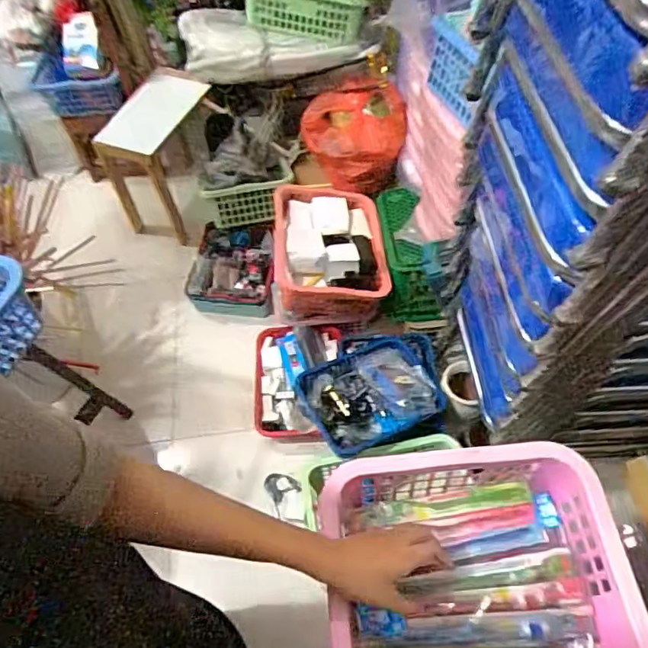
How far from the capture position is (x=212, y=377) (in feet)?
5.438

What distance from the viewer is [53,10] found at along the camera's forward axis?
1.766 m

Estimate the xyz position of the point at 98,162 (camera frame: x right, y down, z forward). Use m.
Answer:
(-0.868, -0.624, 2.029)

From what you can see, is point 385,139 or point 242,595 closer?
point 242,595

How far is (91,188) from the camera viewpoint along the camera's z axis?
6.929 feet

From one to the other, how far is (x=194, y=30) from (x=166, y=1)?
0.681m

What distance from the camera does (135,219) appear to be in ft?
6.805

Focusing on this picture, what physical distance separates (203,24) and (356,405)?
4.301ft

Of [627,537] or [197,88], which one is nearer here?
[627,537]

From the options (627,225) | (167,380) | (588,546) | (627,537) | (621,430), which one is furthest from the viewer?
(167,380)

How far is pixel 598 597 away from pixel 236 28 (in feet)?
5.809

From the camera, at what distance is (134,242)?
6.724 ft

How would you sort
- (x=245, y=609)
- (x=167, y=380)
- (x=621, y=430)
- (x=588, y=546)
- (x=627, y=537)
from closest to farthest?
(x=588, y=546), (x=621, y=430), (x=627, y=537), (x=245, y=609), (x=167, y=380)

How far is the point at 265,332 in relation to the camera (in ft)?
5.584

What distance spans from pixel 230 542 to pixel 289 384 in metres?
0.988

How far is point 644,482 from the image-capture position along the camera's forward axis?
1069mm

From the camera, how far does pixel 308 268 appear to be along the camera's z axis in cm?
149.8

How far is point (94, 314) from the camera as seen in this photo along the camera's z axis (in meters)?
1.670

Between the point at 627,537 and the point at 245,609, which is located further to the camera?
the point at 245,609

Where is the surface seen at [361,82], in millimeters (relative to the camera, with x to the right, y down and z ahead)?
(122, -778, 1699)

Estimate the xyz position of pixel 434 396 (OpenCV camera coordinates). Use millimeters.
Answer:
(287, 186, 1361)

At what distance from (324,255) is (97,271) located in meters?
0.703

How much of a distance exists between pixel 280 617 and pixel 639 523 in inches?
33.62
